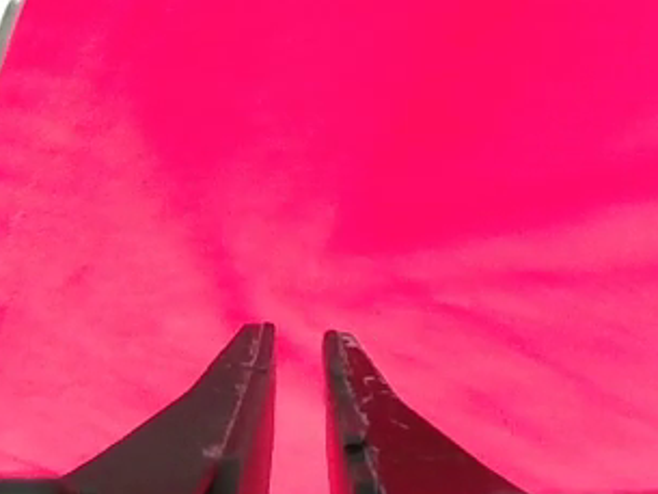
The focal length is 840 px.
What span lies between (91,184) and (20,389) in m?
0.06

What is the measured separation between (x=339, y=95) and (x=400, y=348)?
0.07 meters

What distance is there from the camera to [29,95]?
189 millimetres

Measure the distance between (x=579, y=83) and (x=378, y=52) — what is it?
44 mm

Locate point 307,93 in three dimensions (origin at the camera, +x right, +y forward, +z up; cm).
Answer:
(-0.5, 18.6, 3.4)

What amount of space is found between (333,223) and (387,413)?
0.10 m

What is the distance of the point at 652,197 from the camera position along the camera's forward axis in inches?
7.56

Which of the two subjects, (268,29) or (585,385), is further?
(585,385)

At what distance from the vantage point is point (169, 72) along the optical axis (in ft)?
0.61

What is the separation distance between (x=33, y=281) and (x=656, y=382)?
157 mm

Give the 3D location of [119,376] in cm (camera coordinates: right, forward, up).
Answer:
(-5.4, 21.7, -3.4)

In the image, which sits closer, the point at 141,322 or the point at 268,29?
the point at 268,29

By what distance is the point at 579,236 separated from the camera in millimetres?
197

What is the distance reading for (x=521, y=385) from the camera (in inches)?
8.38

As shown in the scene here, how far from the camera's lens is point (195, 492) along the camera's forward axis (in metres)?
0.08

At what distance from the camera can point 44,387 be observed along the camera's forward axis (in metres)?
0.22

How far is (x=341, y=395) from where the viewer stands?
0.366ft

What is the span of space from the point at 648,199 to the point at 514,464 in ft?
0.26

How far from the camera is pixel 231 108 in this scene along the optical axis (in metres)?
0.19

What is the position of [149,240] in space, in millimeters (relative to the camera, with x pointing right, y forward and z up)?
(-43, 202, 2)

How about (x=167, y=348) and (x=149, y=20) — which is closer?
(x=149, y=20)
